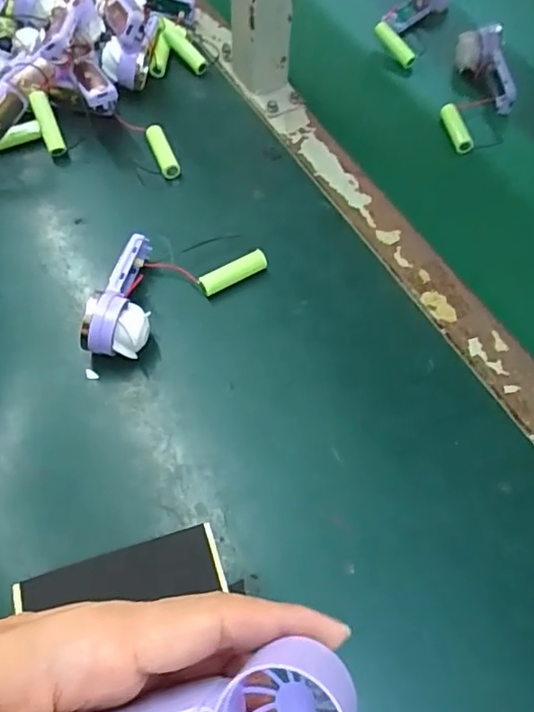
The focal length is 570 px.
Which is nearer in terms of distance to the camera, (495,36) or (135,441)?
(135,441)

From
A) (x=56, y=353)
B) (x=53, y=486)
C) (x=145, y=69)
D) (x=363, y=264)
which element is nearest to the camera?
(x=53, y=486)

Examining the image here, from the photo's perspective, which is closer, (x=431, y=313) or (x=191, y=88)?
(x=431, y=313)

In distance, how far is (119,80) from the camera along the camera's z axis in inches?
19.50

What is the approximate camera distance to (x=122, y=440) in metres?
0.350

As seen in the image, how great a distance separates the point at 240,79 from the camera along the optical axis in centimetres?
51.2

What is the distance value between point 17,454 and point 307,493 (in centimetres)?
17.4

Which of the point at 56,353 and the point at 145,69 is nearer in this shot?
the point at 56,353

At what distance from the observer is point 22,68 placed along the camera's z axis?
461mm

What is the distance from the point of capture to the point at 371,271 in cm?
42.0

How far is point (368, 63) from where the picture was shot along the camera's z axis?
0.587m

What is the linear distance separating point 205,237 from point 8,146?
196 millimetres

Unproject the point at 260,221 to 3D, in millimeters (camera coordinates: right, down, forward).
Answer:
(-5, -102, 435)

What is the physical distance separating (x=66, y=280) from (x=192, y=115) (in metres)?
0.183

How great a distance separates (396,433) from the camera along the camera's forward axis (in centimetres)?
35.2

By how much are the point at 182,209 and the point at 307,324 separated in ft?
0.459

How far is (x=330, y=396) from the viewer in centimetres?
36.4

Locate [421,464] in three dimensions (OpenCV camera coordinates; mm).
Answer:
(93, 65, 345)

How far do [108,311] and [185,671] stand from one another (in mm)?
225

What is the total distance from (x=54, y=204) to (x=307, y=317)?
0.724 ft

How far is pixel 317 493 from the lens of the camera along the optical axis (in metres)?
0.336

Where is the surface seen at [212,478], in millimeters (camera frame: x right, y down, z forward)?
(-32, 72, 336)

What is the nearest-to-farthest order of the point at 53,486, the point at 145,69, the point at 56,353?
the point at 53,486 < the point at 56,353 < the point at 145,69
